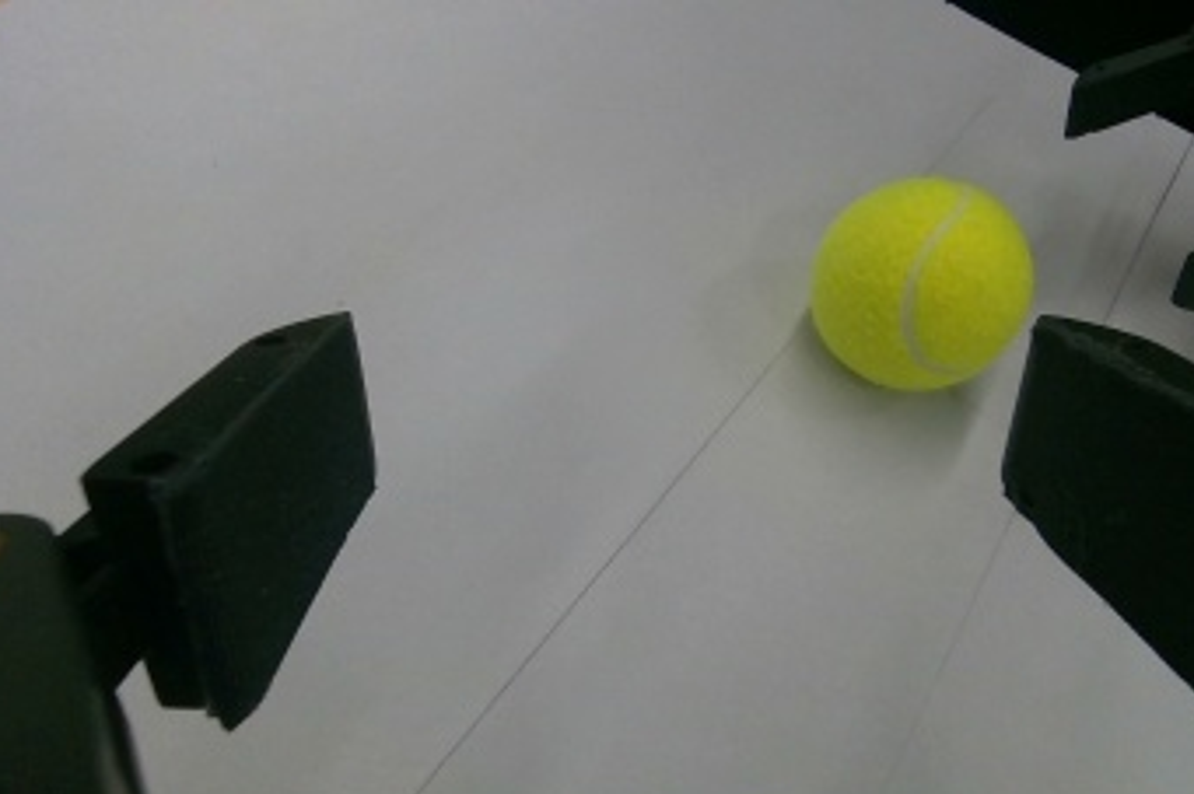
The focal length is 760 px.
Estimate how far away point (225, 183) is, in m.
0.25
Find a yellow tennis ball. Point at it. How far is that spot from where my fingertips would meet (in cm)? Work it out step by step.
Where the fingertips would meet: at (674, 387), depth ~ 10.8 cm
Yellow tennis ball: at (922, 288), depth ~ 21.5 cm
Ahead = object depth - fingertip depth = 21.5 - 10.8 = 10.7 cm
Right of the fingertips ~ 7.5 cm
Down from the fingertips ~ -3.3 cm
Straight-line distance = sqrt(ahead**2 + right**2 + down**2) = sqrt(10.7**2 + 7.5**2 + (-3.3)**2) = 13.5 cm
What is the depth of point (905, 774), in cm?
19.8
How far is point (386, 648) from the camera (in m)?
0.19
